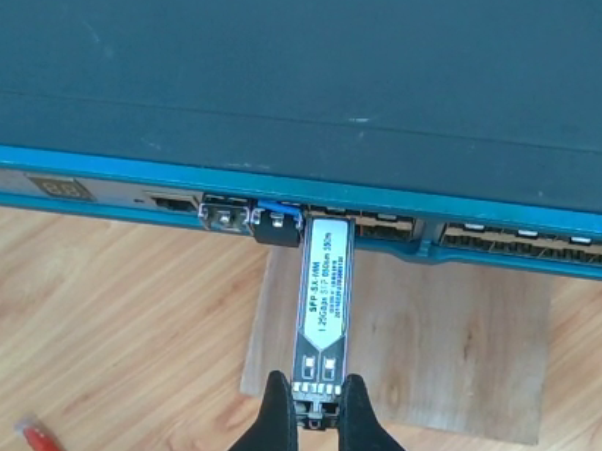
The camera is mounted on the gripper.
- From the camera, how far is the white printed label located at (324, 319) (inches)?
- 5.6 in
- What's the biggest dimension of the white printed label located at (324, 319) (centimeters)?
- 3.4 cm
